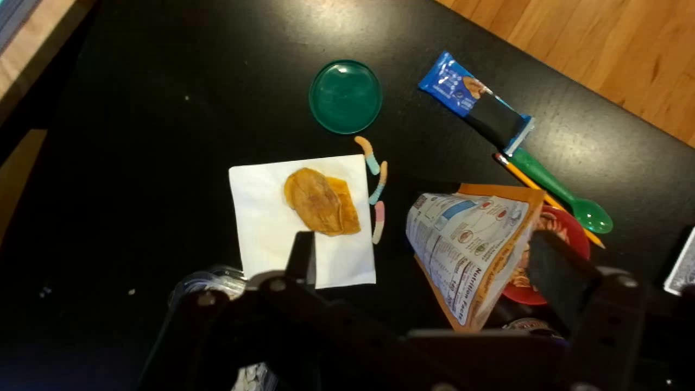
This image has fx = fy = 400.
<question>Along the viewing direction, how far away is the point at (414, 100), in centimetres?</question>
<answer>approx. 48.2 cm</answer>
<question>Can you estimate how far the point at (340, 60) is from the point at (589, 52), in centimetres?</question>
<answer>approx. 84.2 cm</answer>
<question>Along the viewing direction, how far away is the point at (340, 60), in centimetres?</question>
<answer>approx. 47.3 cm</answer>
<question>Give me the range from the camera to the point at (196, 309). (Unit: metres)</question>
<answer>approx. 0.102 m</answer>
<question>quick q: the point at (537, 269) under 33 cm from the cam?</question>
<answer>yes</answer>
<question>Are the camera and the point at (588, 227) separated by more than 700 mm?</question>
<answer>no</answer>
